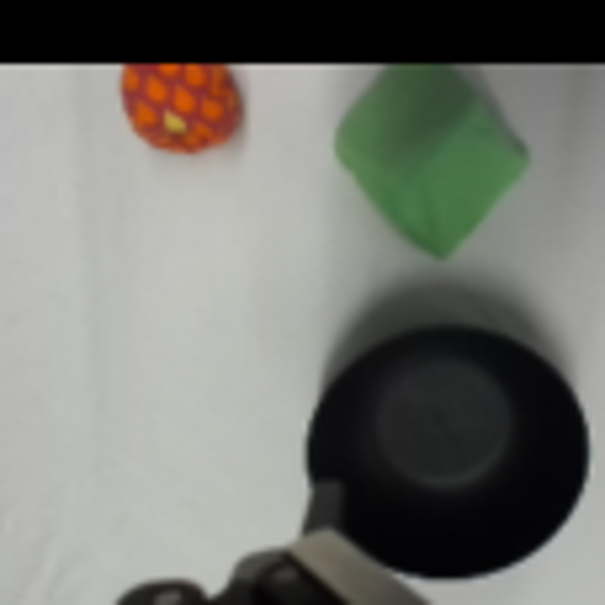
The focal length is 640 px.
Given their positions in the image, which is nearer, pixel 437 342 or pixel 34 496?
pixel 437 342

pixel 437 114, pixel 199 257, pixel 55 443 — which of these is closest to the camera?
pixel 437 114

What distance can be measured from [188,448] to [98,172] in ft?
0.635

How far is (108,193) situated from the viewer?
44.4 cm

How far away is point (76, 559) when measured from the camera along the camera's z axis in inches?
19.93

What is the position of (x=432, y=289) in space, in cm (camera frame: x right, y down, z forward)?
(8.7, -0.9, 42.6)

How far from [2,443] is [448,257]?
348mm

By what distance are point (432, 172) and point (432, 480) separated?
215 millimetres

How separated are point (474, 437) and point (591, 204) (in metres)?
0.173

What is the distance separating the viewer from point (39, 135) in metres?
0.442

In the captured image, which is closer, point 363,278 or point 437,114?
point 437,114

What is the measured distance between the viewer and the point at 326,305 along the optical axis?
1.438 feet

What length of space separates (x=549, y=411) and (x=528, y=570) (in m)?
0.151

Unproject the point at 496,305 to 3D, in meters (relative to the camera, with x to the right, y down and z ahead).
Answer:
(0.129, 0.001, 0.422)

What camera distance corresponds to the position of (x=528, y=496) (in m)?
0.412

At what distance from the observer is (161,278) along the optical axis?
0.450 meters

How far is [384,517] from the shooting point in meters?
0.429

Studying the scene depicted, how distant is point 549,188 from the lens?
1.322 ft

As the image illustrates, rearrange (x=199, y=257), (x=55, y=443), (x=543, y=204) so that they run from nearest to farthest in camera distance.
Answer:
(x=543, y=204), (x=199, y=257), (x=55, y=443)

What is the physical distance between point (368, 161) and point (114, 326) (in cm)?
20.8

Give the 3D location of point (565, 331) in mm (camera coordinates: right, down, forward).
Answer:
(177, 18, 418)

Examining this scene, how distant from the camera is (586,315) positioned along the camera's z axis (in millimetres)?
414
